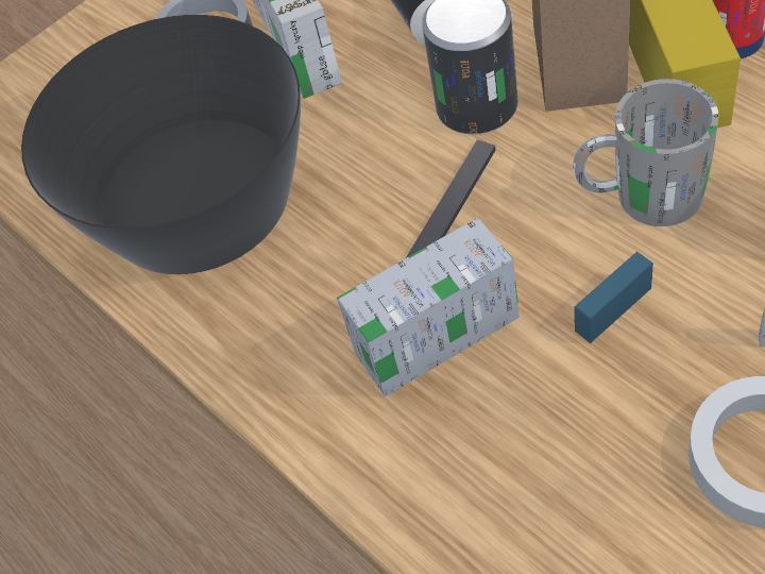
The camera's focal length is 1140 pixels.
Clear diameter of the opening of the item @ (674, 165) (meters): 0.068 m
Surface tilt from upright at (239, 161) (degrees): 90°
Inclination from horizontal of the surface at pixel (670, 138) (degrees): 87°
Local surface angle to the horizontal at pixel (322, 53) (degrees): 90°
